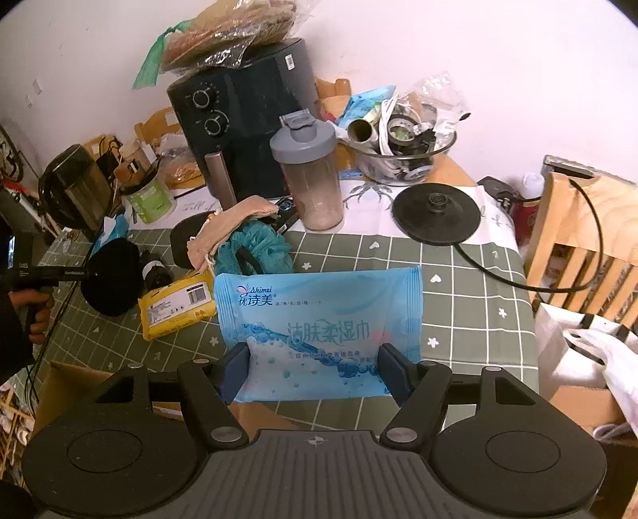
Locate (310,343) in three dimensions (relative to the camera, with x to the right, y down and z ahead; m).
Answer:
(-0.002, 0.034, 0.148)

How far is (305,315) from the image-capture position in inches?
5.85

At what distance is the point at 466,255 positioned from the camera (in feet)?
1.257

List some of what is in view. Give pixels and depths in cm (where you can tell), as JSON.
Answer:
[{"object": "glass bowl", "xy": [404, 161]}, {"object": "cardboard box", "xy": [76, 383], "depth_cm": 23.6}, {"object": "wooden chair", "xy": [578, 240]}, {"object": "beige pouch", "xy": [231, 228], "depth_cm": 32.4}, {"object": "beanie", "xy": [114, 276], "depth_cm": 42.2}, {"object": "teal scrunchie", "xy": [259, 248], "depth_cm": 35.0}]

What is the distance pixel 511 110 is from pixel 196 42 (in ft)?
2.235

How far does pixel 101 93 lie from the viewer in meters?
0.787

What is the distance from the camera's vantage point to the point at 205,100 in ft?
1.236

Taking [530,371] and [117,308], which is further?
[117,308]

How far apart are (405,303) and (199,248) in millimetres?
262

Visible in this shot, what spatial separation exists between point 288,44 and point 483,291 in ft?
1.597

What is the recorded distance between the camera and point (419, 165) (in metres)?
0.437

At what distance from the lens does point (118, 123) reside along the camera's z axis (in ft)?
2.957

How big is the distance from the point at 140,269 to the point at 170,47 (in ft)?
1.216

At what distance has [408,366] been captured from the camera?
0.358 feet

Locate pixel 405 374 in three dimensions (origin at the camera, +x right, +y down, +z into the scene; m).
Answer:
(0.034, 0.037, 0.106)

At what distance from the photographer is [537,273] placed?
359 millimetres

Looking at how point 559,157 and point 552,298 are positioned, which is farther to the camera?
point 559,157

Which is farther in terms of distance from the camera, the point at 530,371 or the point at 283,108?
the point at 283,108
